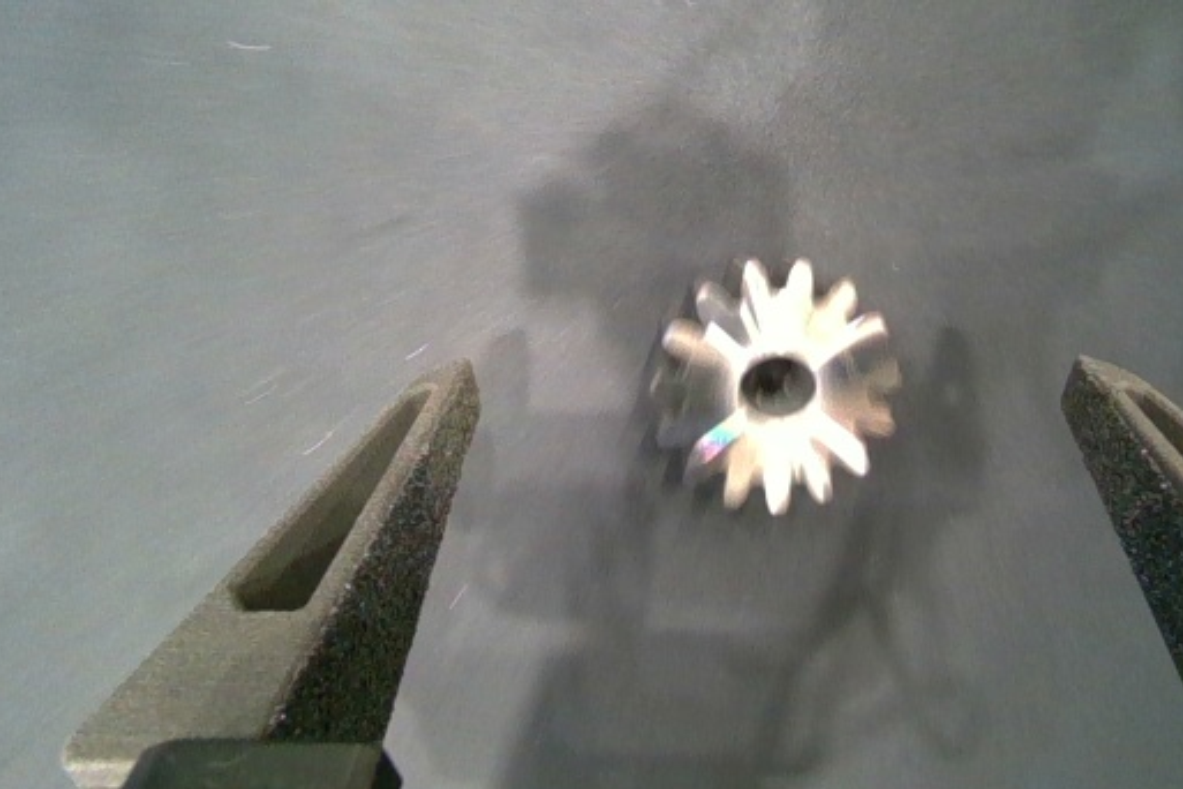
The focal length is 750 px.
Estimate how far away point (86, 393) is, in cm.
17.1
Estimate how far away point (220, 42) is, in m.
0.15
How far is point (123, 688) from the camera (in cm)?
6.8
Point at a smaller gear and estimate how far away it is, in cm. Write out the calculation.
Pixel: (775, 379)
Edge pixels: (703, 476), (854, 290)
Size in pixels = sqrt((854 - 703)^2 + (476 - 290)^2) = 240 px
True size ≈ 4.8 cm
Depth = focal length * true size / size in pixels = 750 * 4.8 / 240 = 15.0 cm
